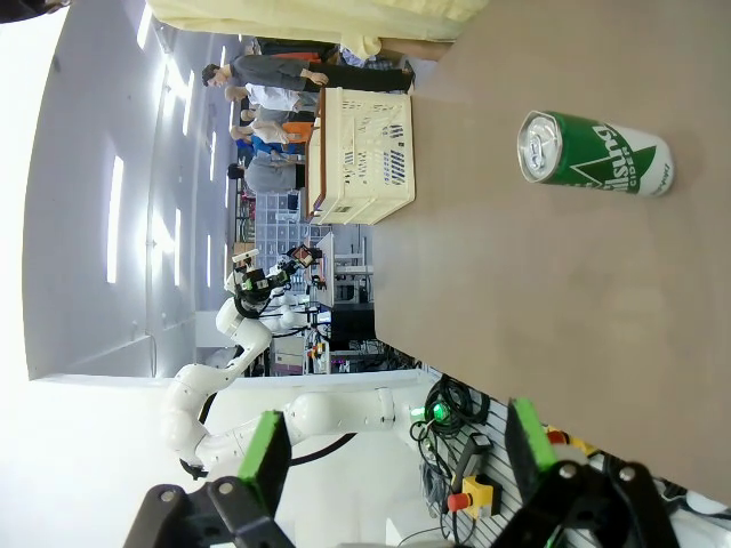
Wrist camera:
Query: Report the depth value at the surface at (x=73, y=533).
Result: 1085 millimeters
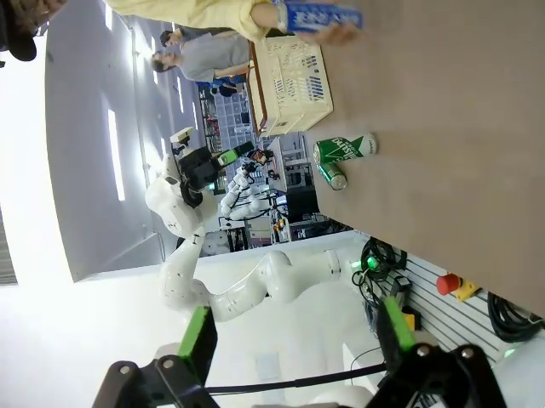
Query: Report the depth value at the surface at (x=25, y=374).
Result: 1351 millimeters
